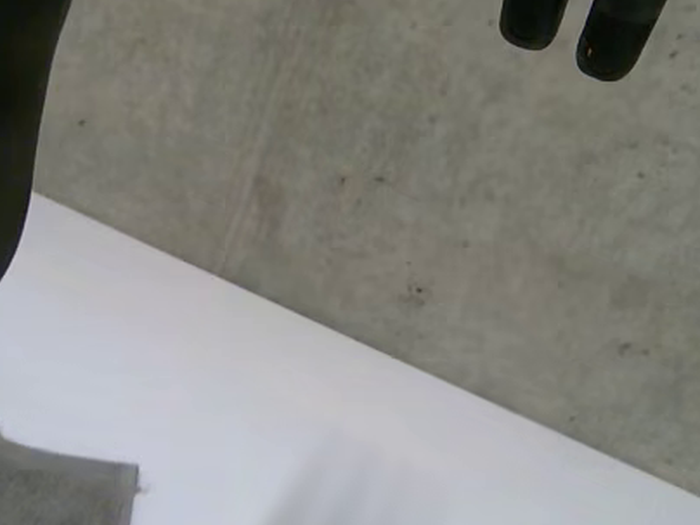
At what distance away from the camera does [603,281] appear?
65.2cm

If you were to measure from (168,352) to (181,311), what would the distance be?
0.075 meters

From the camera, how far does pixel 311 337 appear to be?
70.3 cm

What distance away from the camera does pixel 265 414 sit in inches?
22.23

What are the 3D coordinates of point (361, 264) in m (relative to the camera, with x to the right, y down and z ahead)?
(0.011, 0.001, 0.711)

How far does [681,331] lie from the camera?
645 mm

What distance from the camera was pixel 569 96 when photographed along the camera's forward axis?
0.619m

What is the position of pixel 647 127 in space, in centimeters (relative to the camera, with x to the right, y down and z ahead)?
(26.6, -12.1, 60.9)

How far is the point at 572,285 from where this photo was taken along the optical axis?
2.166ft

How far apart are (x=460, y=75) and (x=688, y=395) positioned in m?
0.371

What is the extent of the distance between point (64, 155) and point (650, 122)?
0.621 m

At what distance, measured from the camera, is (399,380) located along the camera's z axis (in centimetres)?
68.1

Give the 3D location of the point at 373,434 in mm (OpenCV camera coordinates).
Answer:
(20, 146, 595)

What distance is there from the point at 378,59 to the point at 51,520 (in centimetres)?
47.7

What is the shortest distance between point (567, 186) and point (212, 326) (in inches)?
14.20

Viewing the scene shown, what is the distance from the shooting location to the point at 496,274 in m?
0.677

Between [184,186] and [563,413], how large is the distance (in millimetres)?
459

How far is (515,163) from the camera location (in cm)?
64.6
